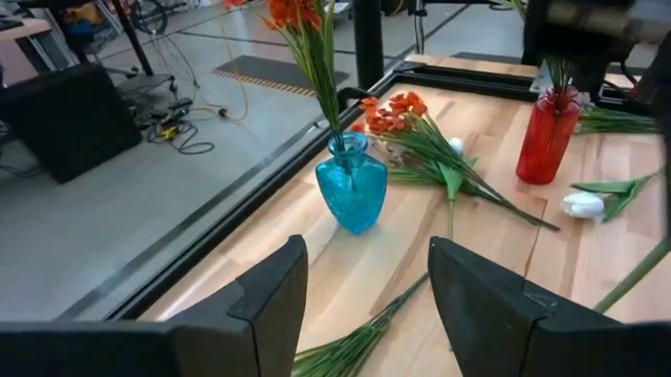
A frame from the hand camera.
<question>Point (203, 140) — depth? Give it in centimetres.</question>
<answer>Around 236.4cm.</answer>
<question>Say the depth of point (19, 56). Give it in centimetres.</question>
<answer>Around 227.6cm.</answer>
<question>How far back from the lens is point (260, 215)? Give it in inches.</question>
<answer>Around 19.6in.</answer>
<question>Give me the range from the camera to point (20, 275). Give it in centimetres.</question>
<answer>Around 161.3cm.</answer>
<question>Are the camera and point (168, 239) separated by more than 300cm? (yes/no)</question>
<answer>No.</answer>
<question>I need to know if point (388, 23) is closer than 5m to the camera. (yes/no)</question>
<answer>Yes.</answer>
